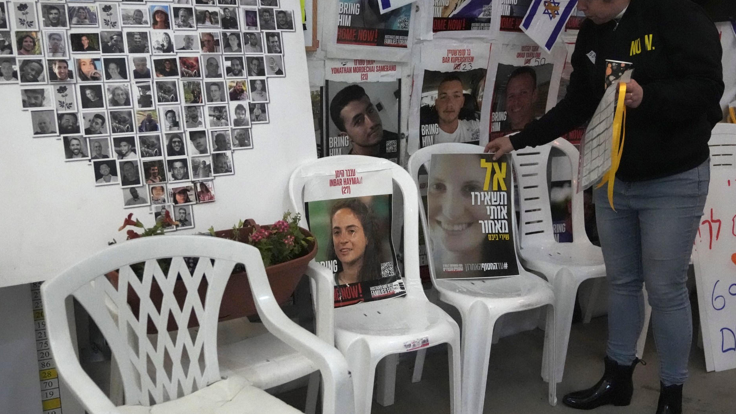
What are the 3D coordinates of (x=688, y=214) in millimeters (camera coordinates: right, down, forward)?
(1024, 24, 2112)

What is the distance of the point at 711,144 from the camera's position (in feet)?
11.2

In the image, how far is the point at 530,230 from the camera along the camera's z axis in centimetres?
298

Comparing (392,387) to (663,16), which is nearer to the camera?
(663,16)

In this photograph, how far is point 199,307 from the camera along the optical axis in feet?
5.85

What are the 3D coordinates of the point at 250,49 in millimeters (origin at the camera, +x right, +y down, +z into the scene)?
(-384, -516, 2218)

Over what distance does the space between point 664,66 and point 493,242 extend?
3.23 ft

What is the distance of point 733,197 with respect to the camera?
2845mm

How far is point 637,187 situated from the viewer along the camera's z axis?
7.06ft

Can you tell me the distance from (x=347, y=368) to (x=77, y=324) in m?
1.11

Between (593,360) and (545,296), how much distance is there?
72 cm

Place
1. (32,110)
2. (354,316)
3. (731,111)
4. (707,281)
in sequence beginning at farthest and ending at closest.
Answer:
(731,111), (707,281), (354,316), (32,110)

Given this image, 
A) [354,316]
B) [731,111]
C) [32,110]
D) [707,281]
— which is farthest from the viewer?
[731,111]

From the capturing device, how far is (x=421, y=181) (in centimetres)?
284

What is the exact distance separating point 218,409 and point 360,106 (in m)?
1.34

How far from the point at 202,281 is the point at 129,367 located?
0.27m

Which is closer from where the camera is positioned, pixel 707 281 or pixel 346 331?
pixel 346 331

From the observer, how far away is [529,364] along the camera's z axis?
2.96 meters

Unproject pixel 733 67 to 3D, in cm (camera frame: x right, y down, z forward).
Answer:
(204, -78, 365)

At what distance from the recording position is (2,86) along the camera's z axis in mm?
1864

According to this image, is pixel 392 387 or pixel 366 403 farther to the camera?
pixel 392 387

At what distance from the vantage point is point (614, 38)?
82.8 inches

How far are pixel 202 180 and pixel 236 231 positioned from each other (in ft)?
0.75
